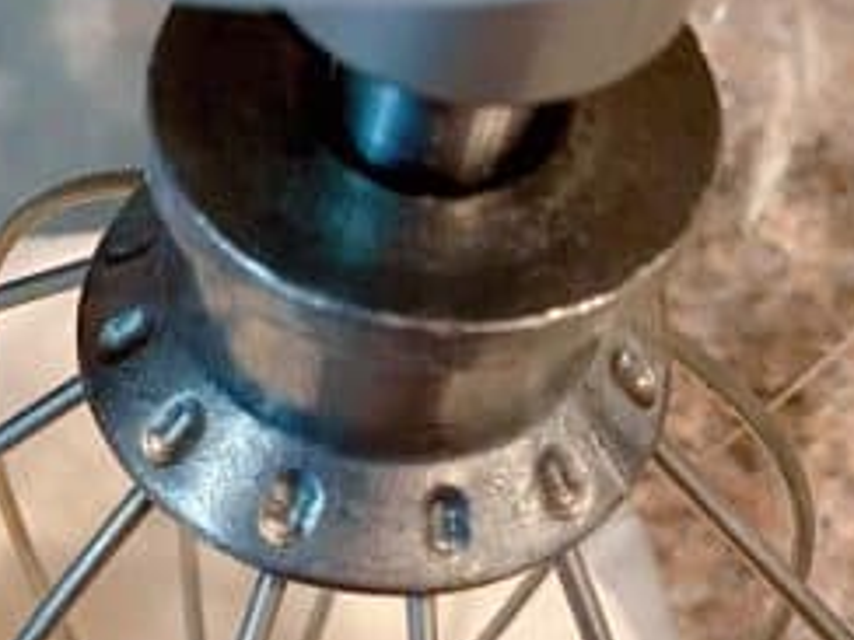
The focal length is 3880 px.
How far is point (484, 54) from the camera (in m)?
0.257
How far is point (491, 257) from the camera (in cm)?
28.6
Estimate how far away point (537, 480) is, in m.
0.320
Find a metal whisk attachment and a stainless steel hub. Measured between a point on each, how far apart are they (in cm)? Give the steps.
Metal whisk attachment: pixel (334, 484), depth: about 31.3 cm
Stainless steel hub: pixel (386, 320), depth: about 28.5 cm
Gap in the image plane: about 1.0 cm
Depth gap = 31.3 - 28.5 = 2.8 cm
Distance = sqrt(gap in the image plane^2 + depth gap^2) = sqrt(1.0^2 + 2.8^2) = 3.0 cm
